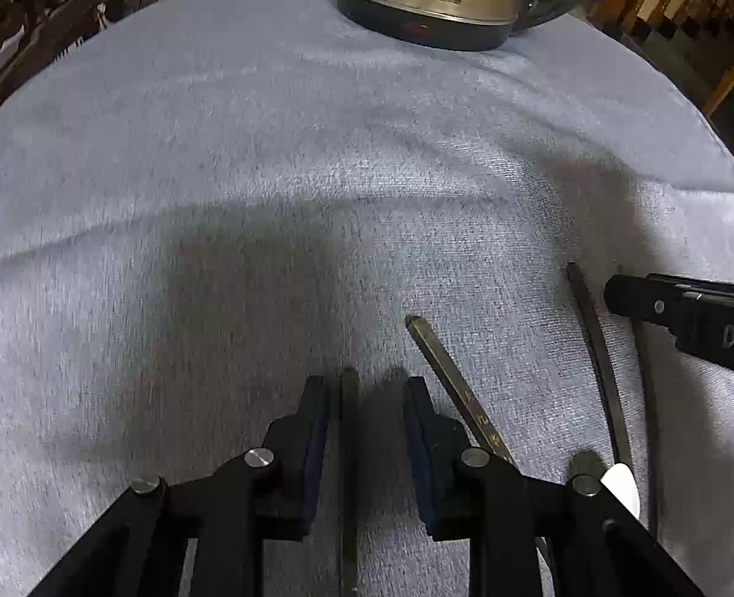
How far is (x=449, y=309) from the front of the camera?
0.492ft

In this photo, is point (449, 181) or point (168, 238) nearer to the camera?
point (168, 238)

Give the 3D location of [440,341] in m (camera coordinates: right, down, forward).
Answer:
(0.029, 0.017, 0.145)

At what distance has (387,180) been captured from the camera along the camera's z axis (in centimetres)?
17.2

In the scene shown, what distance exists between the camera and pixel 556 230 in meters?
0.174

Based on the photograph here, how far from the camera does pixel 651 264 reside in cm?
17.7

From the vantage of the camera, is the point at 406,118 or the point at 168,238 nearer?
the point at 168,238

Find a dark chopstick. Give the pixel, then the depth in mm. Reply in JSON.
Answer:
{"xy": [348, 483], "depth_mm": 120}

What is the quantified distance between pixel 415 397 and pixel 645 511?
14.3 cm

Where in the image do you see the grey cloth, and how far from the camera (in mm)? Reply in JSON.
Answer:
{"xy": [242, 190], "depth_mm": 162}

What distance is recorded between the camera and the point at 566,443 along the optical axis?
0.133m

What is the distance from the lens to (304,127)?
181 mm

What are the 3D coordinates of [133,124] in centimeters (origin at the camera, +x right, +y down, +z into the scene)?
(-14.1, -10.4, 17.4)

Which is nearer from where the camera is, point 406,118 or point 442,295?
point 442,295

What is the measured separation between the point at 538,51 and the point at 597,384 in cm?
29.3

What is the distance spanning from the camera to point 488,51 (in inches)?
9.52

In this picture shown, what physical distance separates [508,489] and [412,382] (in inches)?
2.14

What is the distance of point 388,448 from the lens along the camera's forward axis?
127 mm

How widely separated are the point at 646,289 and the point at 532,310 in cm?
5.3
